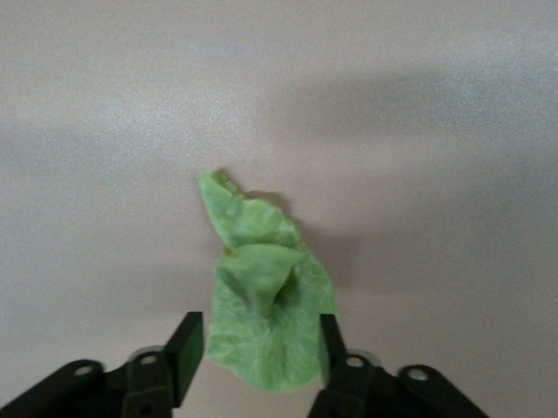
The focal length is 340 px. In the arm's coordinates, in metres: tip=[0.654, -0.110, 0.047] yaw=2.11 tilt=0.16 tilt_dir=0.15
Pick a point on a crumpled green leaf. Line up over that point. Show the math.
Crumpled green leaf: at (262, 305)
Where the gripper would land: (265, 316)
Offset right in the picture ~ -0.001 m
Offset up in the picture ~ 0.009 m
Picture right, in the arm's axes = (cos(yaw), sin(yaw)) = (cos(2.11), sin(2.11)) = (-0.513, 0.858)
Picture up, in the arm's axes = (-sin(yaw), cos(yaw)) = (-0.858, -0.513)
Move = offset right * picture right + offset up * picture up = -0.001 * (-0.513, 0.858) + 0.009 * (-0.858, -0.513) = (-0.007, -0.005) m
New position = tip + move = (0.654, -0.110) + (-0.007, -0.005) = (0.647, -0.115) m
Length of the move = sqrt((-0.007)**2 + (-0.005)**2) = 0.009 m
Lined up to begin with (within 0.02 m)? 0.009 < 0.02, so yes
